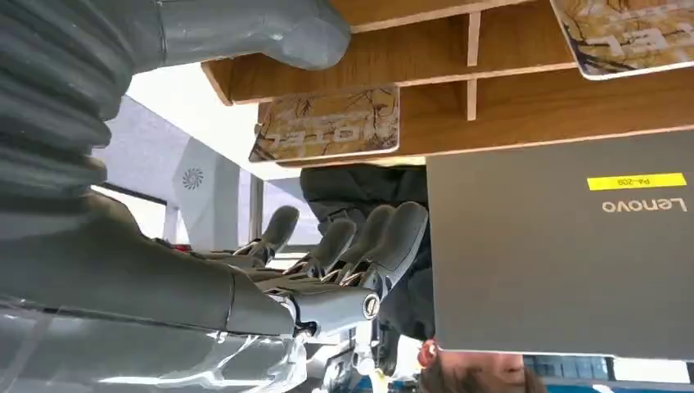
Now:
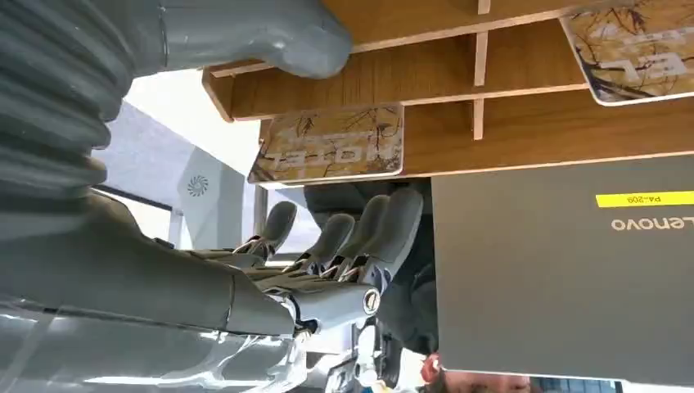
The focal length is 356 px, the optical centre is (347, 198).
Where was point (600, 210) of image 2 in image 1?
[591, 193]
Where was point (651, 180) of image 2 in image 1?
[640, 163]
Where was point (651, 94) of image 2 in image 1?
[634, 67]
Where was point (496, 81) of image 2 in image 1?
[488, 61]
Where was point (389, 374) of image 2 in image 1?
[387, 362]
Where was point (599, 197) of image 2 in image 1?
[590, 180]
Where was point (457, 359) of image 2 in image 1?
[454, 339]
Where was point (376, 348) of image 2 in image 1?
[374, 338]
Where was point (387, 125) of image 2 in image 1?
[383, 105]
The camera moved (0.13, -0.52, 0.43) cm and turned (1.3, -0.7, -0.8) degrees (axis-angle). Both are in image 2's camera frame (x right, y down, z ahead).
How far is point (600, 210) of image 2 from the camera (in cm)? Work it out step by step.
In image 1: (591, 193)
Lens distortion: small
Without the rotation = (591, 193) rotated by (-1.3, 0.7, 0.8) degrees = (597, 205)
Parallax in y = 205 − 210 = -5 px, too small to triangulate
Estimated depth ≈ 31.6 cm
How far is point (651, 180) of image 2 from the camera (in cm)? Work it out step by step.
In image 1: (640, 163)
Lens distortion: small
Without the rotation = (640, 163) rotated by (-1.3, 0.7, 0.8) degrees = (647, 175)
Parallax in y = 175 − 180 = -5 px, too small to triangulate
Estimated depth ≈ 31.8 cm
